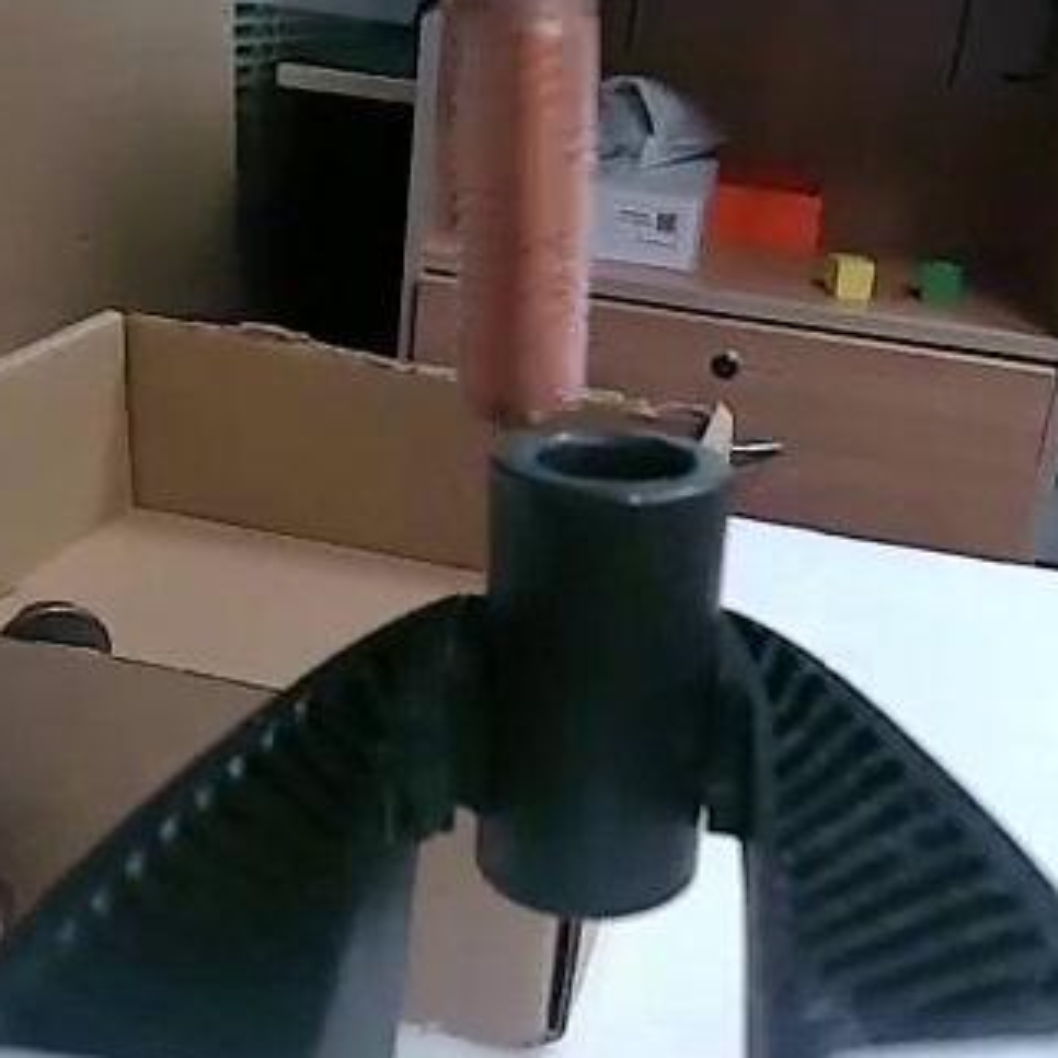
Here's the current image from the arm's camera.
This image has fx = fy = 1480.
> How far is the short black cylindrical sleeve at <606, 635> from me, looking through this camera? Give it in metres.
0.116m or so.
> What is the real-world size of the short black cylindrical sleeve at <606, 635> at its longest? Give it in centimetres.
It measures roughly 4.2cm.
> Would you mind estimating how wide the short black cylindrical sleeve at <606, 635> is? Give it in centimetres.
roughly 1.9cm
